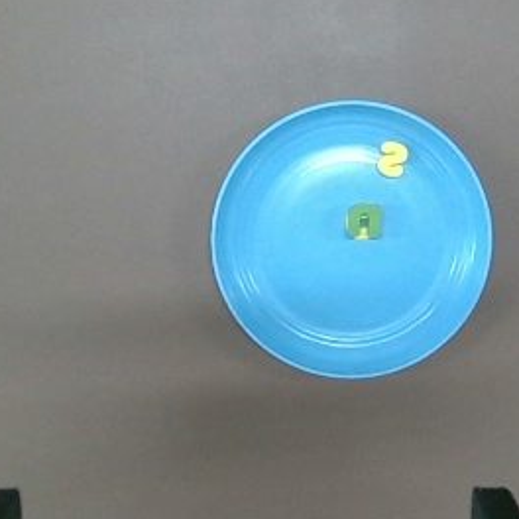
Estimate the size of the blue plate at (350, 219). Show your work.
Real size: about 19.5 cm
Edge pixels: (213, 238), (490, 238)
Size in the image = 490 - 213 = 277 px
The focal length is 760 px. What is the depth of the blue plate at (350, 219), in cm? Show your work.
Depth = focal length * real size / size in the image = 760 * 19.5 / 277 = 53.5 cm
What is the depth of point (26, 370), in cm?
56.4
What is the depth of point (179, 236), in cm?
55.7
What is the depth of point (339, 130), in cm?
54.4
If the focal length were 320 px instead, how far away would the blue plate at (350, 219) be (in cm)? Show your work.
Depth = focal length * real size / size in the image = 320 * 19.5 / 277 = 22.5 cm
